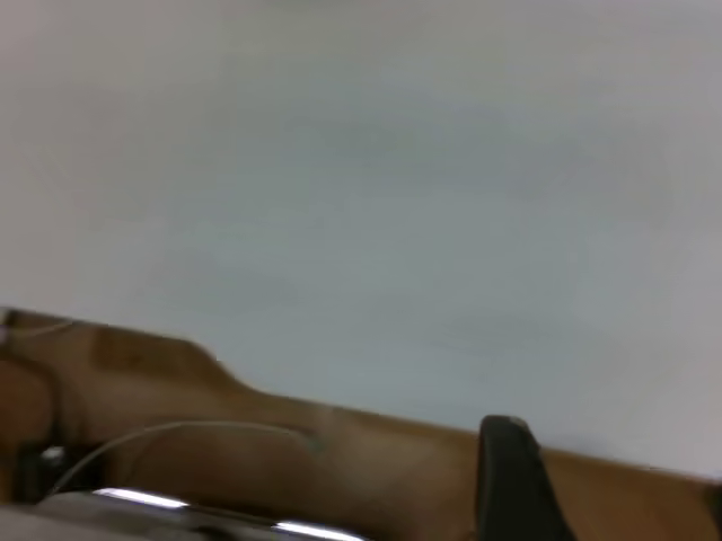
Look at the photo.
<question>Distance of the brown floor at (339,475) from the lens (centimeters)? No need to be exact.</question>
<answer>The depth is 43cm.</answer>
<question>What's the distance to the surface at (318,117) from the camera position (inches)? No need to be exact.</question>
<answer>19in.</answer>
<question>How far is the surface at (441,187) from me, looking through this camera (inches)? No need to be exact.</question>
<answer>That's 18in.</answer>
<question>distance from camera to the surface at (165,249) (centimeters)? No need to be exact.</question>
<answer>I'd estimate 46cm.</answer>
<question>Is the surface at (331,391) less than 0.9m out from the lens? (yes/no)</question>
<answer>Yes.</answer>
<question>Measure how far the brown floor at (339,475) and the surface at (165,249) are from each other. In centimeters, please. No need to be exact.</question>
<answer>About 19cm, straight-line.</answer>
